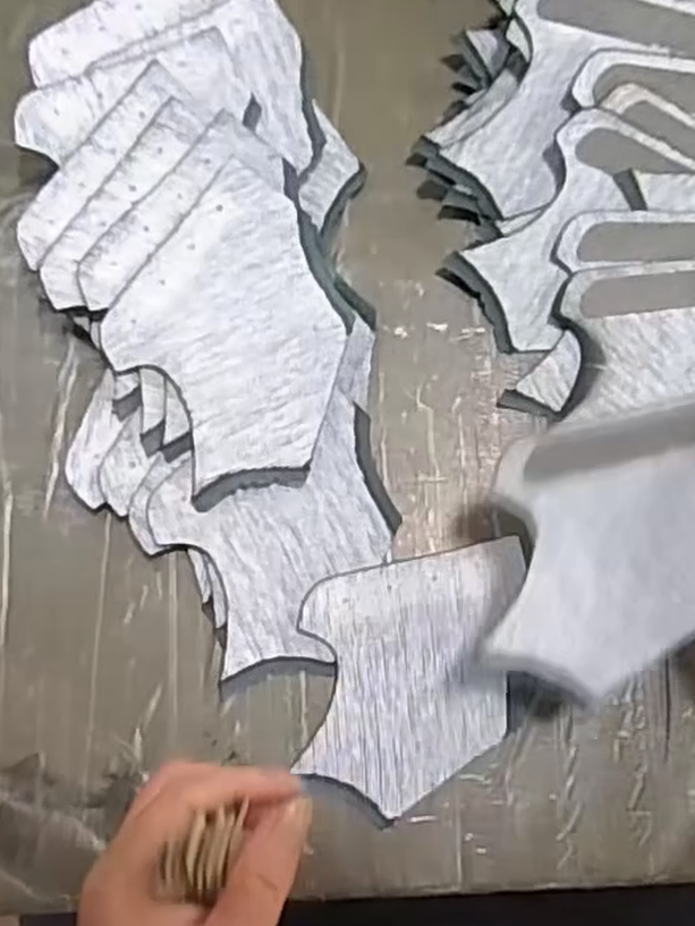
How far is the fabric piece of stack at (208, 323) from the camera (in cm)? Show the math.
Edge pixels: (161, 246), (309, 464)
Actual size ≈ 11.5 cm
Apparent size = sqrt((309 - 161)^2 + (464 - 246)^2) = 263 px
Focal length ≈ 850 px
Depth = focal length * actual size / apparent size = 850 * 11.5 / 263 = 37.2 cm
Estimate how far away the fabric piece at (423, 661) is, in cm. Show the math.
Edge pixels: (396, 560), (396, 819)
Actual size ≈ 11.5 cm
Apparent size = 819 - 560 = 259 px
Depth = focal length * actual size / apparent size = 850 * 11.5 / 259 = 37.7 cm
